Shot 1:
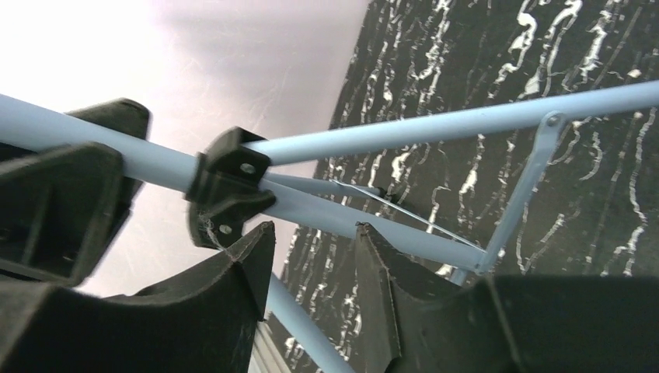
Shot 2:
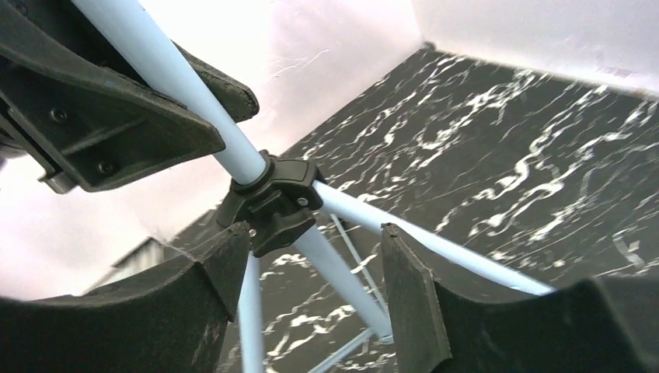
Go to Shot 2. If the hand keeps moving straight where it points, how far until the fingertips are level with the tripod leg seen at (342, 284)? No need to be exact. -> Roughly 23 mm ahead of the tips.
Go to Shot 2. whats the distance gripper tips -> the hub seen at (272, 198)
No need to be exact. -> 33 mm in a straight line.
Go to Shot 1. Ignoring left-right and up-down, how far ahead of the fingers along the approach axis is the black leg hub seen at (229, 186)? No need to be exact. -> The black leg hub seen at (229, 186): 21 mm.
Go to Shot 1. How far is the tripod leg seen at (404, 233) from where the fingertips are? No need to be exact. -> About 95 mm from the tripod leg seen at (404, 233).
